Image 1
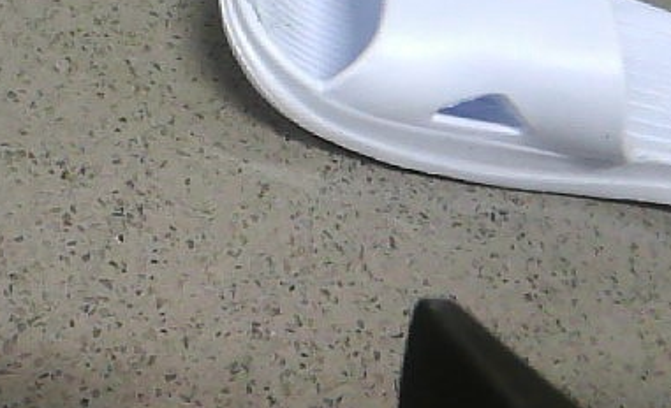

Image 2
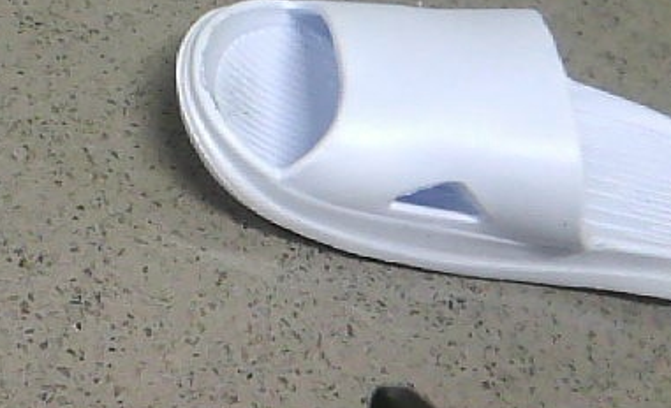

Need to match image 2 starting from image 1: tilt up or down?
up
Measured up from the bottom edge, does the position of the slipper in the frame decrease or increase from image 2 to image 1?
increase
